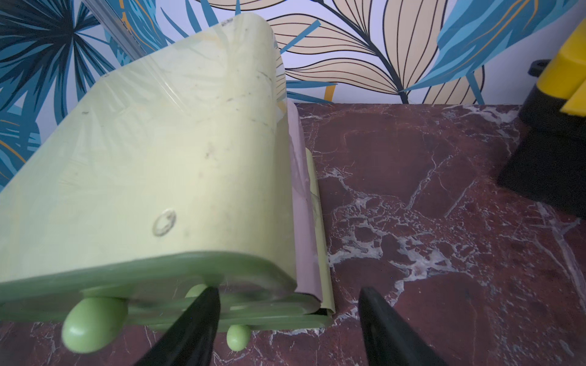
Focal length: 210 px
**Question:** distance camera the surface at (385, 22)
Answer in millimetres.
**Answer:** 317 mm

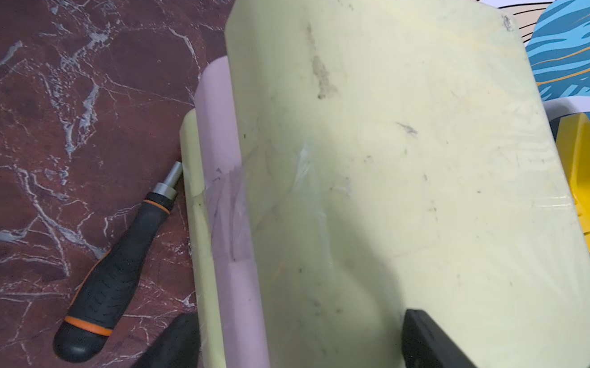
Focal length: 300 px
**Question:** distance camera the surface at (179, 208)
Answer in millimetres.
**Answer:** 293 mm

